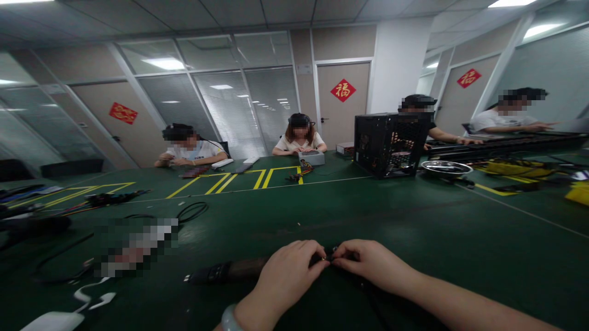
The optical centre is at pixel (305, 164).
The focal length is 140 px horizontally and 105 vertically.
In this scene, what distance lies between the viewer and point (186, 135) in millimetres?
1203

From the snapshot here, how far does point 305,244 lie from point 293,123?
1.131 meters

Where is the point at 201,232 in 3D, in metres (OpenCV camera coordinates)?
(-0.304, 0.265, 0.415)

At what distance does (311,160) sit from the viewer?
84.6 centimetres

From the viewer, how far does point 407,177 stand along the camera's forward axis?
25.18 inches

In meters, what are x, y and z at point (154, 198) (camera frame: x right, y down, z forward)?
(-0.699, 0.214, 0.662)

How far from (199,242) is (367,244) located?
425 millimetres

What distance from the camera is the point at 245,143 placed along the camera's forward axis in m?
4.223

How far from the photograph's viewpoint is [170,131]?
3.687ft

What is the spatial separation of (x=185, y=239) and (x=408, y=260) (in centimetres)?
58.3

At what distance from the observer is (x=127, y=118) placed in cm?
272.4

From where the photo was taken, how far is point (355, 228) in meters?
0.389

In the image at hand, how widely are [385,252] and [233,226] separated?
39.8cm

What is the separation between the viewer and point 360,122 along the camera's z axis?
70.9 cm

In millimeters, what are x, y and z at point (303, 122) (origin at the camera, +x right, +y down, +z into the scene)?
(-11, -462, 1186)

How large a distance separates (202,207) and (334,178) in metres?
0.572

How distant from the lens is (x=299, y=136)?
126.9cm

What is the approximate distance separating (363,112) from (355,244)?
122.67 inches
